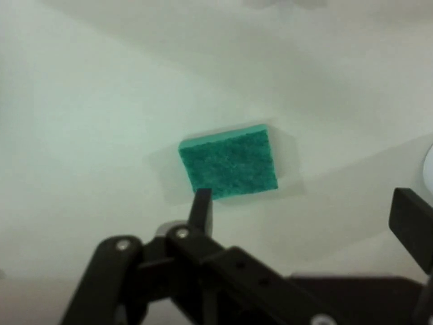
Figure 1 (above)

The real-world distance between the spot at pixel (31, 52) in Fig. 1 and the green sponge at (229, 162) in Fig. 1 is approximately 193 millimeters.
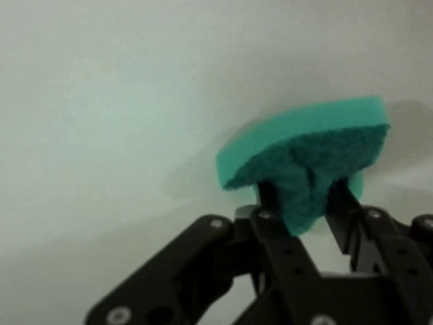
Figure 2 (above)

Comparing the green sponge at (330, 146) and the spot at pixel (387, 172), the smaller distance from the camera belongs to the green sponge at (330, 146).
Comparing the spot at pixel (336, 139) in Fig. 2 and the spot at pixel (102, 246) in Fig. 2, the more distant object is the spot at pixel (102, 246) in Fig. 2.
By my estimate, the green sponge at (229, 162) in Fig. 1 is 308 millimeters from the camera.
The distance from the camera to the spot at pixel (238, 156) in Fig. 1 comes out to 304 millimeters.
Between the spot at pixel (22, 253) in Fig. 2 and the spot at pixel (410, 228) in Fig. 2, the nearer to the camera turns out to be the spot at pixel (410, 228) in Fig. 2.
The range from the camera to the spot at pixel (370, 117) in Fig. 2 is 134 millimeters.
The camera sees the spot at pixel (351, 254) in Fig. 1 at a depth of 357 millimeters.
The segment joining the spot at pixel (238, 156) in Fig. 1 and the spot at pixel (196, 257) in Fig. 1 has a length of 207 millimeters.
